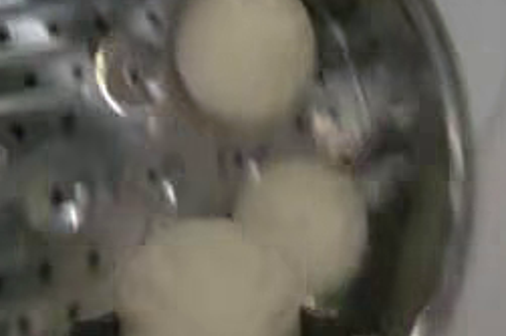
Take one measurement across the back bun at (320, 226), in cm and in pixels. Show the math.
True span ≈ 7.1 cm
Endpoints: (264, 166), (357, 266)
Apparent span = √((357 - 264)² + (266 - 166)²) = 137 px
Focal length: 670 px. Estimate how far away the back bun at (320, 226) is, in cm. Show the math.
Depth = focal length · true span / apparent span = 670 · 7.1 / 137 = 34.7 cm
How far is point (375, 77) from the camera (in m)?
0.372
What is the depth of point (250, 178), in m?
0.360
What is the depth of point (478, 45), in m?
0.633
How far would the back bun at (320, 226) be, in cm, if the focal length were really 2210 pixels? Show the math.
Depth = focal length · true span / apparent span = 2210 · 7.1 / 137 = 114.5 cm
